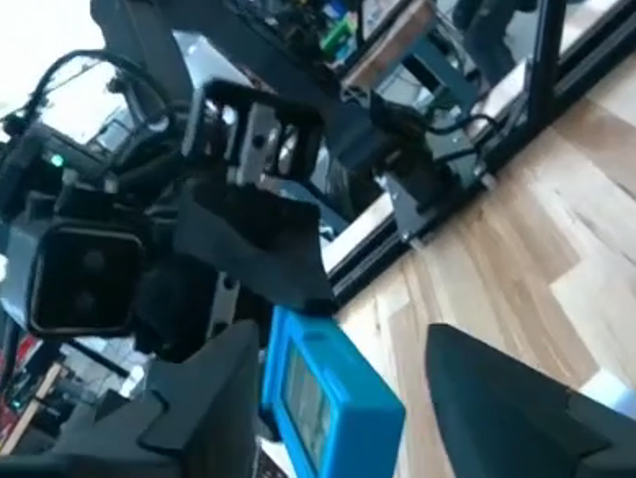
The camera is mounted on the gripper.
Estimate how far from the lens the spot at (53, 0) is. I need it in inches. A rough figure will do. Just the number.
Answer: 173
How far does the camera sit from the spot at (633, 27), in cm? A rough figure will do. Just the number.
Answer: 54
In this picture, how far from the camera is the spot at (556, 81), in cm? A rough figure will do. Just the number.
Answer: 59
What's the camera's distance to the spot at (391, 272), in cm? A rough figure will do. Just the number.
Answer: 66
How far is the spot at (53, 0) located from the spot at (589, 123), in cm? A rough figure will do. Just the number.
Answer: 496
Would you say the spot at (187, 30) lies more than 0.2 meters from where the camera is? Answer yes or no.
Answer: Yes.
